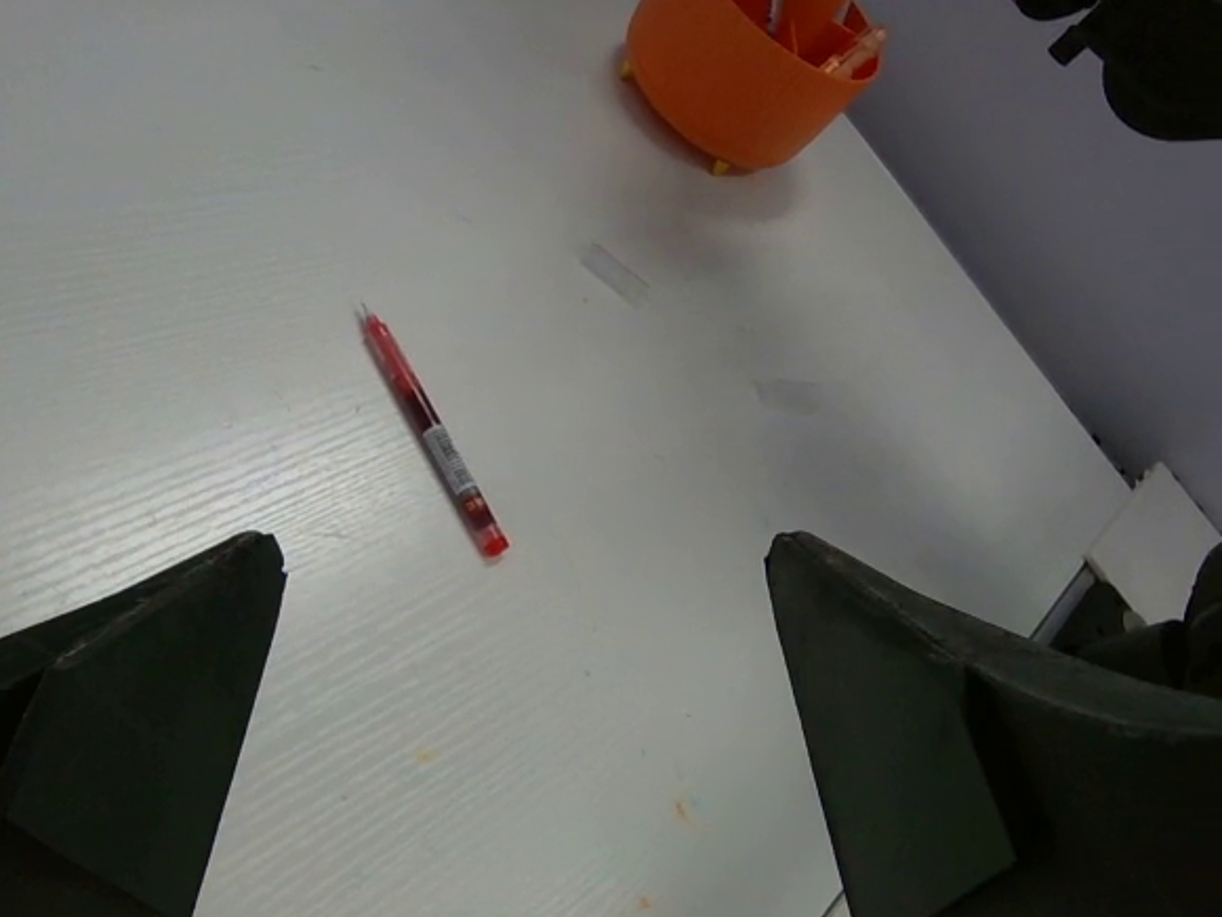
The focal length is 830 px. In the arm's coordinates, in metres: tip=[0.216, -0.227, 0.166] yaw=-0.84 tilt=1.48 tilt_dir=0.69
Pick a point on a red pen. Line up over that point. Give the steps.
Red pen: at (476, 514)
Where the gripper would land: (317, 746)
Error right in the image ≈ 0.047 m
Error up in the image ≈ 0.094 m
Image right, in the arm's axes = (cos(yaw), sin(yaw)) = (cos(-0.84), sin(-0.84)) = (0.667, -0.745)
Image up, in the arm's axes = (-sin(yaw), cos(yaw)) = (0.745, 0.667)
Move = error right * image right + error up * image up = 0.047 * (0.667, -0.745) + 0.094 * (0.745, 0.667) = (0.101, 0.028) m
Goal = tip + move = (0.216, -0.227) + (0.101, 0.028) = (0.317, -0.199) m
Length of the move = sqrt(0.101^2 + 0.028^2) = 0.105 m
Lined up already (within 0.02 m)? 0.105 >= 0.02, so no
